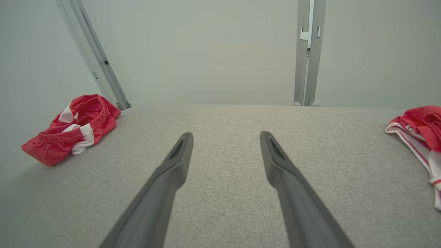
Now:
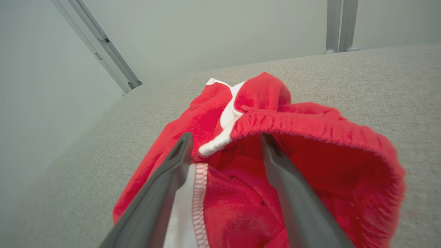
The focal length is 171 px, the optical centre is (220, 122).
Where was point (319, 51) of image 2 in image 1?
[287, 102]
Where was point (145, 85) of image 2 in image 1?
[136, 108]
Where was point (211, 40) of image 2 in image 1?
[201, 79]
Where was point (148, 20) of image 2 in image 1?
[149, 54]
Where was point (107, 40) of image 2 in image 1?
[106, 63]
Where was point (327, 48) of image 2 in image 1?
[295, 101]
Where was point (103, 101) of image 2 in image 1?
hidden
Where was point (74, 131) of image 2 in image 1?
hidden
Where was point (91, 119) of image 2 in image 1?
hidden
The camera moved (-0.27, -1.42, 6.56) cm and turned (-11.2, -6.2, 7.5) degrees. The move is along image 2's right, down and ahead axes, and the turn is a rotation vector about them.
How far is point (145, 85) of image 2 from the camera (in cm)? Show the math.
In image 1: (136, 108)
Lens distortion: small
Corrected for the turn = (136, 108) rotated by (11.2, 6.2, -7.5) degrees = (153, 85)
Disparity in x = 153 - 145 = 8 px, too small to triangulate
Depth by eye ≈ 52.0 cm
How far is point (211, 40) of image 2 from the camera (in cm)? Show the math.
In image 1: (201, 79)
Lens distortion: small
Corrected for the turn = (201, 79) rotated by (11.2, 6.2, -7.5) degrees = (211, 44)
Disparity in y = 44 - 40 = 4 px, too small to triangulate
Depth by eye ≈ 66.8 cm
